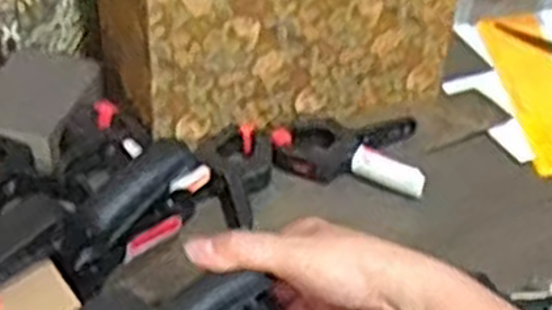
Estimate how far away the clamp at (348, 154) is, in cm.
71.9
